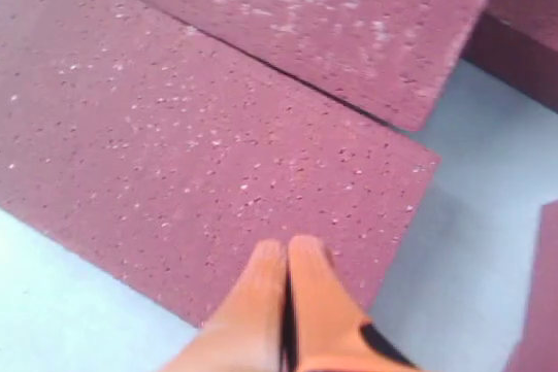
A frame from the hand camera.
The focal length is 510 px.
Right or left: which way to slide the gripper toward the brick at column 127, row 133?
Left.
